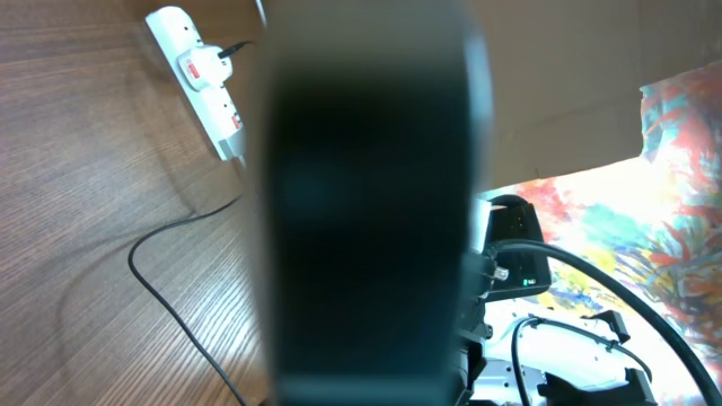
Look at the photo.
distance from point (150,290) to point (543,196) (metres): 2.567
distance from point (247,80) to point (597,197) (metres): 2.536
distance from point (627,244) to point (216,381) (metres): 2.907
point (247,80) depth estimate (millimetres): 616
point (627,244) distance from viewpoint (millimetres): 2518
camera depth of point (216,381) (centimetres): 43.6
